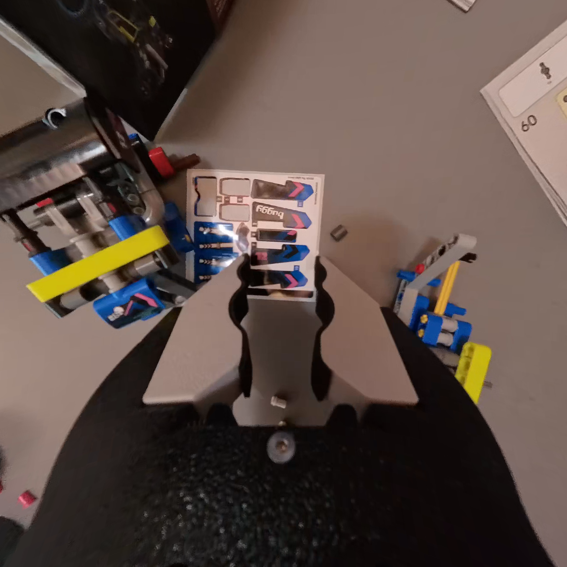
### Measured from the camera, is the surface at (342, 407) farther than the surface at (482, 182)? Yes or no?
no

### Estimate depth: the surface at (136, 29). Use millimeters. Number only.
97

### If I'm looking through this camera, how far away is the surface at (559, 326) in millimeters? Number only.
158

